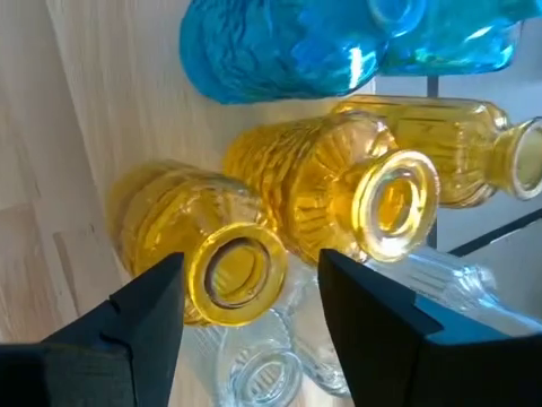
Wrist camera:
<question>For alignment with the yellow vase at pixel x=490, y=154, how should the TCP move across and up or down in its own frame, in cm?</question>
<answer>right by 11.0 cm, up by 2.0 cm</answer>
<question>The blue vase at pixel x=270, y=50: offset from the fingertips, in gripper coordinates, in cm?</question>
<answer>right by 0.9 cm, up by 6.2 cm, forward by 5.3 cm</answer>
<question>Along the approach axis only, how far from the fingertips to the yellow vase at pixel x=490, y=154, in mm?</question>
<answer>approximately 63 mm</answer>
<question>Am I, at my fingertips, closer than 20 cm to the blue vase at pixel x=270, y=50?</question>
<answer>yes</answer>
